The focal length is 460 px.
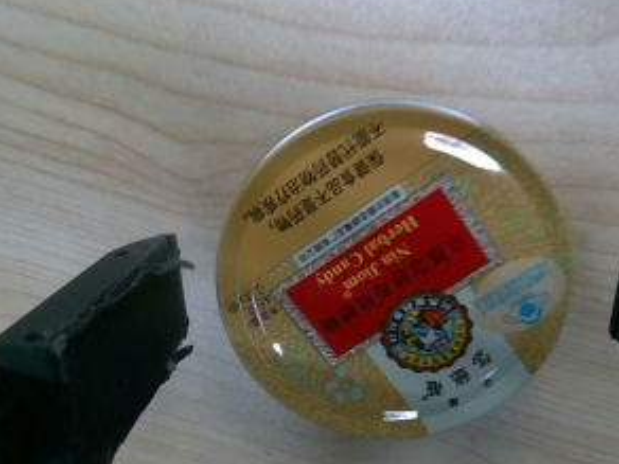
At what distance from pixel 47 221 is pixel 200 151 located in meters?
0.042

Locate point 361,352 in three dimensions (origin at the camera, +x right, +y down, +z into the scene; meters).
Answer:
(0.011, 0.025, 0.095)

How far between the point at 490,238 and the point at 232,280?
0.052m

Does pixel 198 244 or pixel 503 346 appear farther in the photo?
pixel 198 244

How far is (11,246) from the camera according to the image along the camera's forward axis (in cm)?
12.1

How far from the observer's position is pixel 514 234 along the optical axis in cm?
8.4

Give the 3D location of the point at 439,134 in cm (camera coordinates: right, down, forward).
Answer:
(2.4, -1.8, 8.2)

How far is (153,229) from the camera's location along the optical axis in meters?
0.116

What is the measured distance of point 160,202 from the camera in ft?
0.373

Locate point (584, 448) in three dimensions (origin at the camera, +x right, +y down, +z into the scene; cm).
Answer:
(7.6, 6.0, 12.0)

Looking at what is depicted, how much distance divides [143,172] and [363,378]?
6.9 cm

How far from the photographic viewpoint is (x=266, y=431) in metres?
0.128

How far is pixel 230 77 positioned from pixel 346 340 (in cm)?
6.2

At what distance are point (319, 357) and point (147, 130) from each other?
64mm

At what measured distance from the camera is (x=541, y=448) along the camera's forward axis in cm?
12.1

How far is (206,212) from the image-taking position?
0.371 ft

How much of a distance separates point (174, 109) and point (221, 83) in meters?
0.012

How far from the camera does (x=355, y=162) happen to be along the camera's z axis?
85 mm

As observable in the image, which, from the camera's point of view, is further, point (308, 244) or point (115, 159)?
point (115, 159)

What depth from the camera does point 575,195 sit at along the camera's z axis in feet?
0.335

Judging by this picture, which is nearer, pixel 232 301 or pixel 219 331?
pixel 232 301
